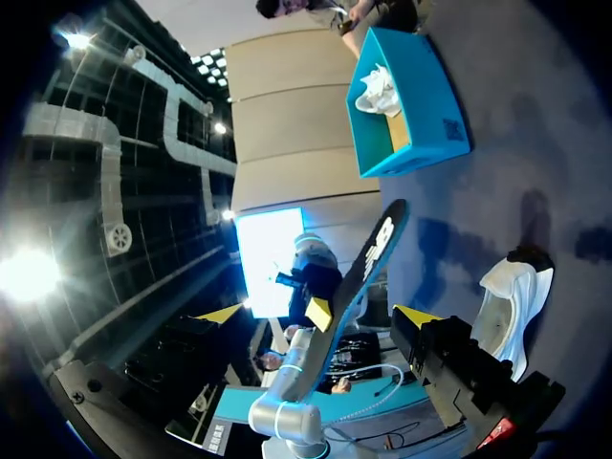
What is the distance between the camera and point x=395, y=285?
84.3 cm

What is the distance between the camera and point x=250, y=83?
177.7 cm

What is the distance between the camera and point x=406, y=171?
53.1 cm

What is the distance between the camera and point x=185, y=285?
367.3 cm

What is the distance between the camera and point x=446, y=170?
37.4 cm

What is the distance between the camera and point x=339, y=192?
189.5 cm

